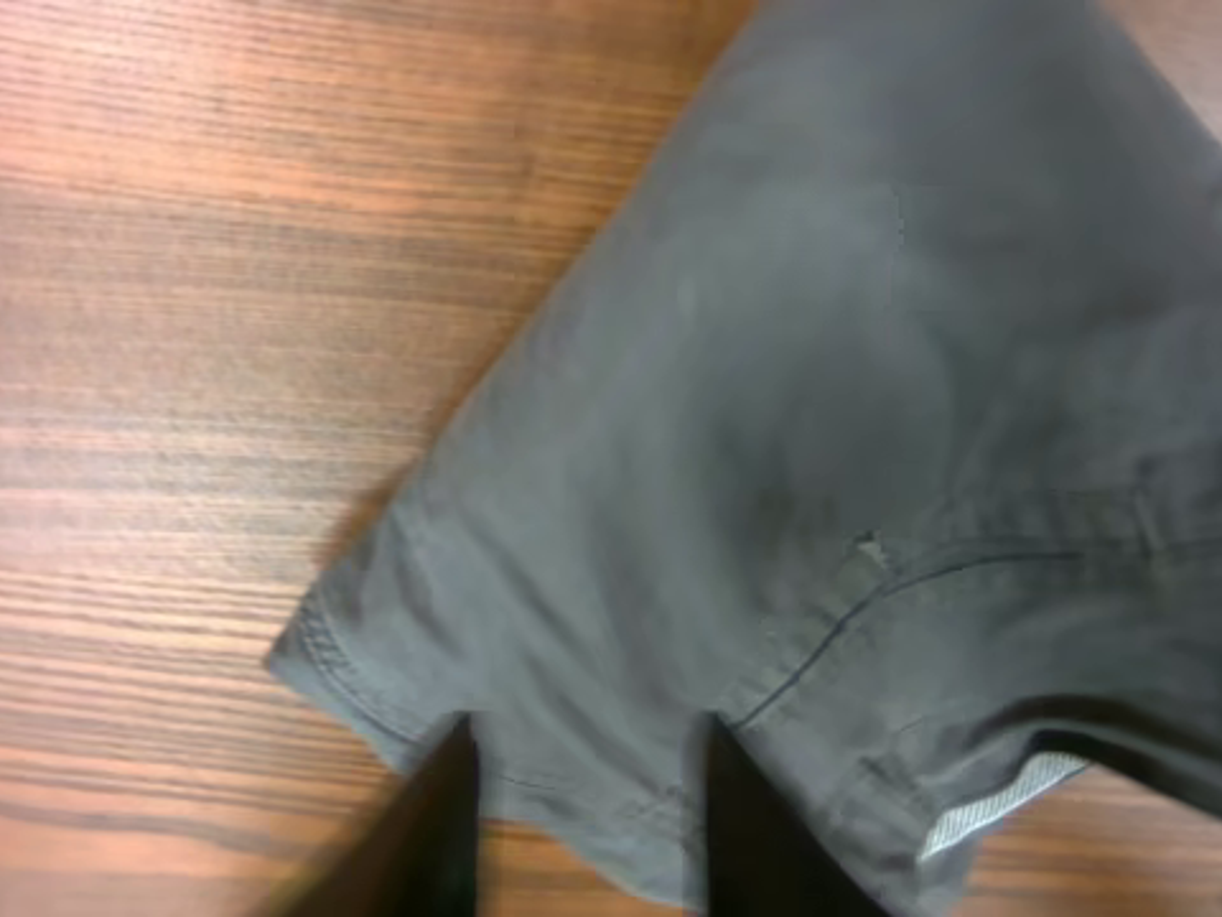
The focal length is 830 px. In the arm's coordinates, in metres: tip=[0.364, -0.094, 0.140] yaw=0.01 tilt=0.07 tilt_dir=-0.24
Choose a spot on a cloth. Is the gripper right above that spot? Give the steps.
Cloth: at (930, 383)
Spot straight below the gripper: (558, 332)
Error right in the image ≈ 0.110 m
Error up in the image ≈ -0.017 m
Image right, in the arm's axes = (cos(yaw), sin(yaw)) = (cos(0.01), sin(0.01)) = (1.000, 0.010)
Image up, in the arm's axes = (-sin(yaw), cos(yaw)) = (-0.010, 1.000)
Move = error right · image right + error up · image up = 0.110 · (1.000, 0.010) + (-0.017) · (-0.010, 1.000) = (0.110, -0.016) m
New position = tip + move = (0.364, -0.094) + (0.110, -0.016) = (0.474, -0.110) m
Length of the move = √(0.110² + (-0.016)²) = 0.111 m
Lined up (within 0.02 m)? 0.111 ≥ 0.02, so no
